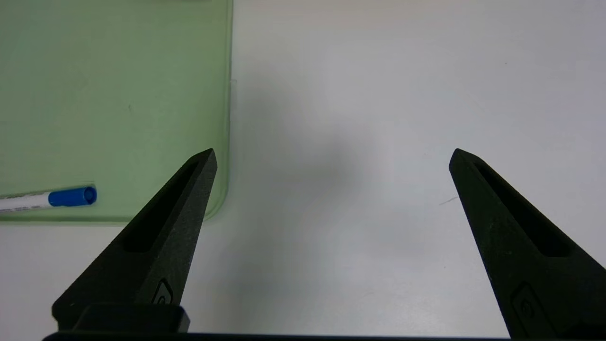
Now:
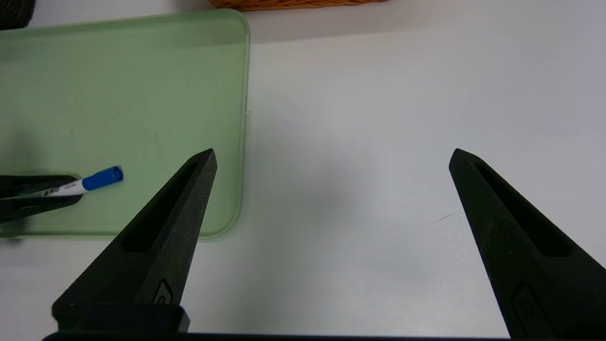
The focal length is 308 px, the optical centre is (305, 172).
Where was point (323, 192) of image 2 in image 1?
[318, 172]
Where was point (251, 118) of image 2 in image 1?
[236, 89]
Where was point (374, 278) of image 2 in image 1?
[373, 265]
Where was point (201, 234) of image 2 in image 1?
hidden
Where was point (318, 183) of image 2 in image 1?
[313, 163]
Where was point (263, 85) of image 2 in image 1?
[250, 50]
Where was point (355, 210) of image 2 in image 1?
[353, 192]
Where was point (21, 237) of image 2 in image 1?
out of view
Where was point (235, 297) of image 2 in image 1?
[224, 285]
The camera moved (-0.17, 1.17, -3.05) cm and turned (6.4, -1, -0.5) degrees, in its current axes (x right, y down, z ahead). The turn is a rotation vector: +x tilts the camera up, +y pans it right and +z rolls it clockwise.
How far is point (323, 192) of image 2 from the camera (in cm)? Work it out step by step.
Same point in image 1: (318, 172)
Lens distortion: small
Corrected for the turn = (318, 172) rotated by (-6.4, 1, 0.5) degrees = (323, 207)
Disparity in y = 207 - 192 = 15 px
Pixels from centre = 207 - 172 = 35 px
Depth = (focal length * move down - pixels from centre * move ahead) / disparity = (308 * 1.17 - 35 * (-3.05)) / 15 = (360.36 - (-106.75)) / 15 = 467.11 / 15 = 31.1 cm
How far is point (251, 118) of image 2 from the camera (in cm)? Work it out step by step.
Same point in image 1: (236, 89)
Lens distortion: small
Corrected for the turn = (236, 89) rotated by (-6.4, 1, 0.5) degrees = (244, 125)
Disparity in x = 244 - 251 = -7 px, too small to triangulate
Depth ~ 34.2 cm
